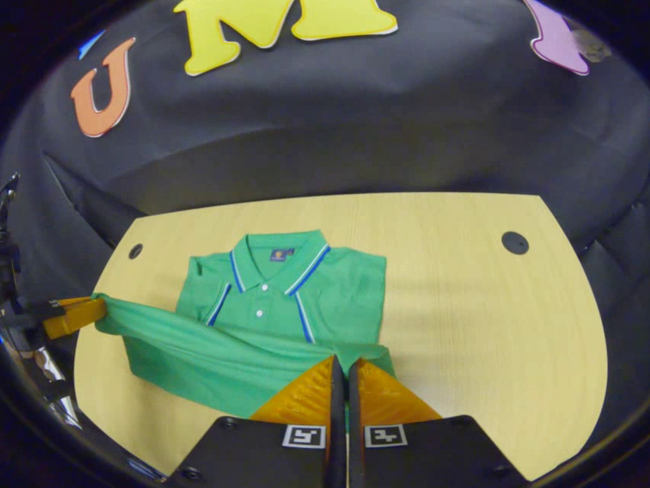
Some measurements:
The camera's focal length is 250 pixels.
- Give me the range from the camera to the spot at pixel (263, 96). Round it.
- about 33 cm
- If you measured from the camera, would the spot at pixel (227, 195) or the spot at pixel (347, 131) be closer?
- the spot at pixel (347, 131)
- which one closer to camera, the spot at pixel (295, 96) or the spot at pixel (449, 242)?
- the spot at pixel (295, 96)
